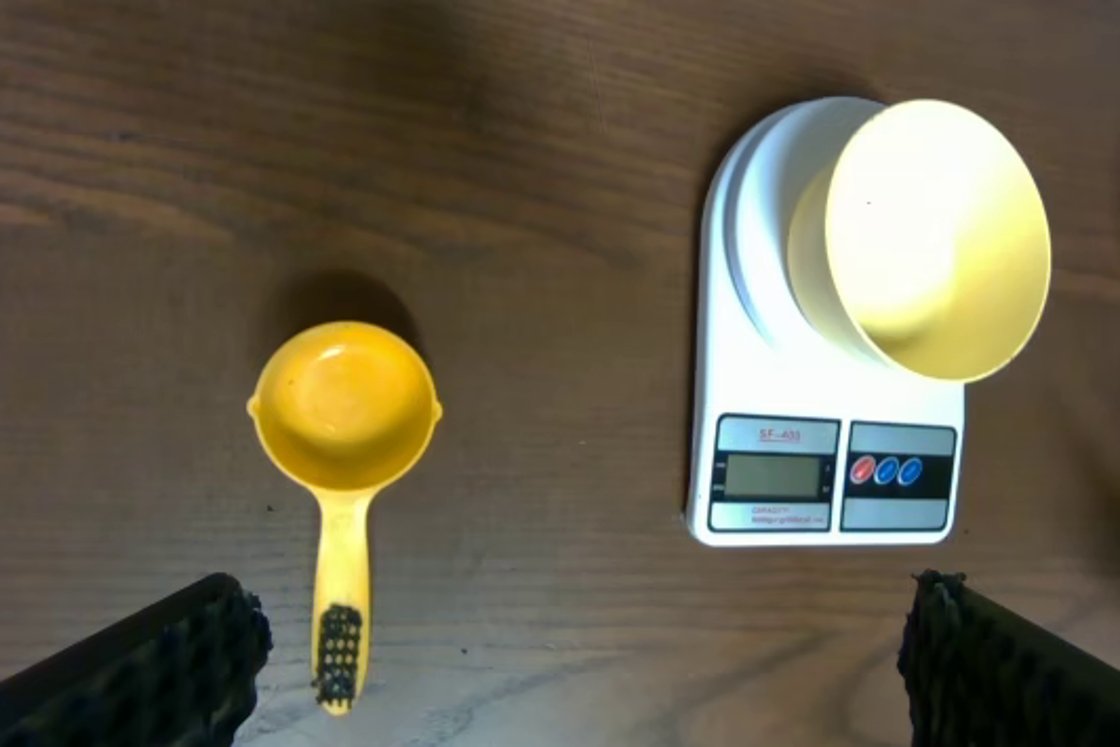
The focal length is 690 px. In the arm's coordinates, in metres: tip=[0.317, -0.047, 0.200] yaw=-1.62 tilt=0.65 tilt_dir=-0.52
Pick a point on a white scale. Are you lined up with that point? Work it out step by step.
White scale: pixel (828, 432)
Where the gripper would land, going straight down: (430, 508)
Error right in the picture ≈ 0.185 m
Error up in the picture ≈ 0.034 m
Picture right, in the arm's axes = (cos(yaw), sin(yaw)) = (cos(-1.62), sin(-1.62)) = (-0.049, -0.999)
Picture up, in the arm's axes = (-sin(yaw), cos(yaw)) = (0.999, -0.049)
Move = error right * picture right + error up * picture up = 0.185 * (-0.049, -0.999) + 0.034 * (0.999, -0.049) = (0.025, -0.186) m
Goal = tip + move = (0.317, -0.047) + (0.025, -0.186) = (0.342, -0.233) m
Length of the move = sqrt(0.025^2 + (-0.186)^2) = 0.188 m
Lined up (within 0.02 m)? 0.188 >= 0.02, so no
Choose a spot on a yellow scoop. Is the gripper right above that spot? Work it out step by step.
Yellow scoop: pixel (346, 409)
Where the gripper would land, going straight down: (430, 508)
Error right in the picture ≈ -0.035 m
Error up in the picture ≈ 0.040 m
Picture right, in the arm's axes = (cos(yaw), sin(yaw)) = (cos(-1.62), sin(-1.62)) = (-0.049, -0.999)
Picture up, in the arm's axes = (-sin(yaw), cos(yaw)) = (0.999, -0.049)
Move = error right * picture right + error up * picture up = -0.035 * (-0.049, -0.999) + 0.040 * (0.999, -0.049) = (0.042, 0.033) m
Goal = tip + move = (0.317, -0.047) + (0.042, 0.033) = (0.359, -0.014) m
Length of the move = sqrt(0.042^2 + 0.033^2) = 0.053 m
Lined up (within 0.02 m)? 0.053 >= 0.02, so no
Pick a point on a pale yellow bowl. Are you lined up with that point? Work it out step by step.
Pale yellow bowl: pixel (916, 234)
Where the gripper would land, going straight down: (430, 508)
Error right in the picture ≈ 0.220 m
Error up in the picture ≈ 0.129 m
Picture right, in the arm's axes = (cos(yaw), sin(yaw)) = (cos(-1.62), sin(-1.62)) = (-0.049, -0.999)
Picture up, in the arm's axes = (-sin(yaw), cos(yaw)) = (0.999, -0.049)
Move = error right * picture right + error up * picture up = 0.220 * (-0.049, -0.999) + 0.129 * (0.999, -0.049) = (0.118, -0.226) m
Goal = tip + move = (0.317, -0.047) + (0.118, -0.226) = (0.435, -0.273) m
Length of the move = sqrt(0.118^2 + (-0.226)^2) = 0.255 m
Lined up (within 0.02 m)? 0.255 >= 0.02, so no
